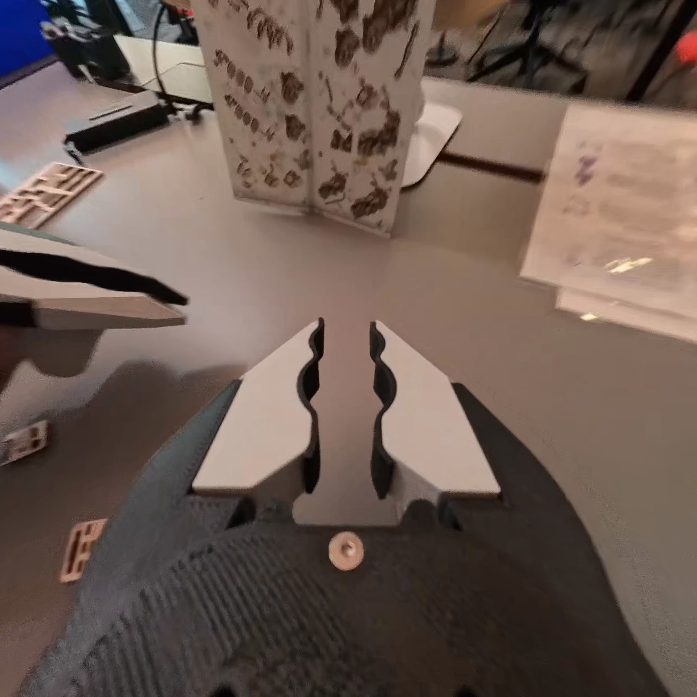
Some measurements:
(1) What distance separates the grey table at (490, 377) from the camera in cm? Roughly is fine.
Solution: roughly 20 centimeters
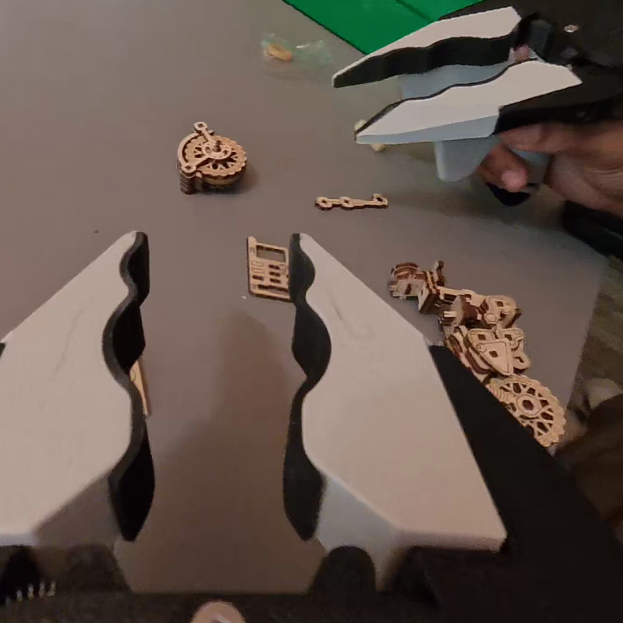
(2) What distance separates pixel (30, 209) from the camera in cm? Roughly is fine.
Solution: roughly 21 centimeters
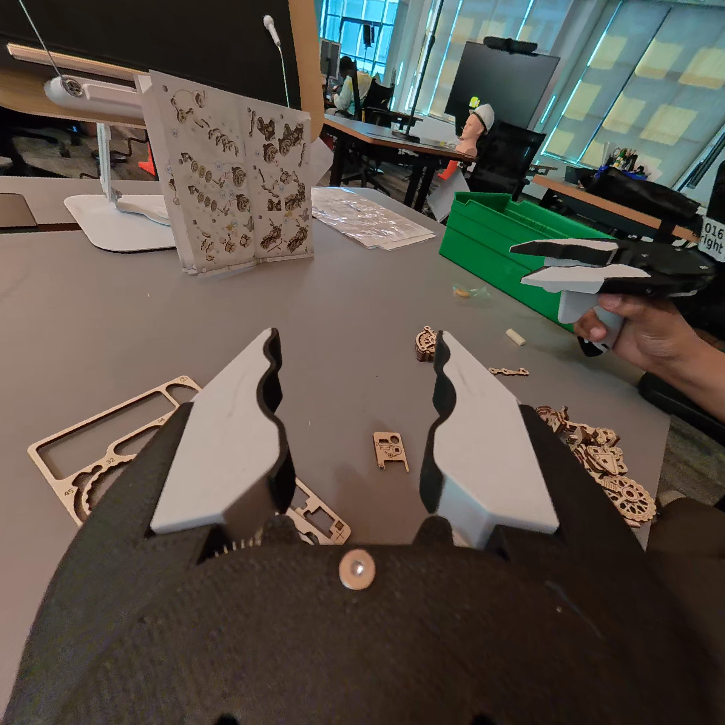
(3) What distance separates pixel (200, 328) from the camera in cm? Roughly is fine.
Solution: roughly 28 centimeters
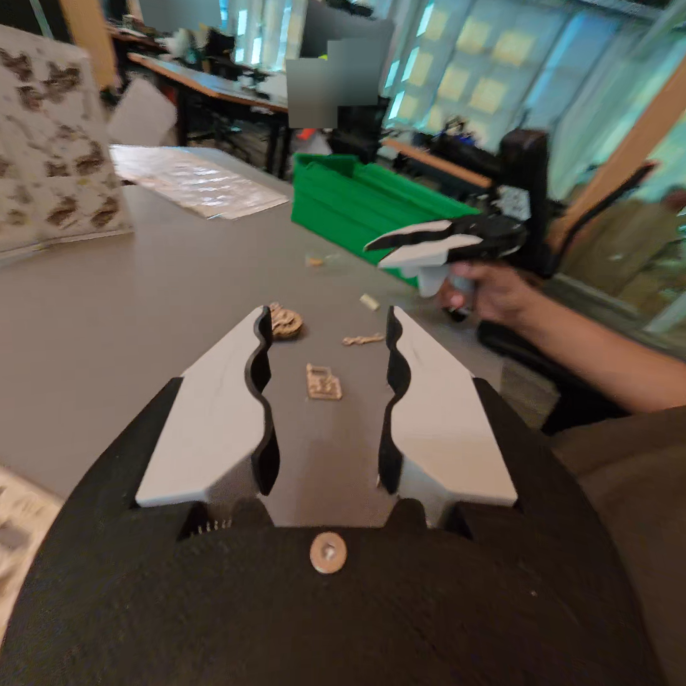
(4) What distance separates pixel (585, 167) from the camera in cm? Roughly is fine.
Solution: roughly 503 centimeters
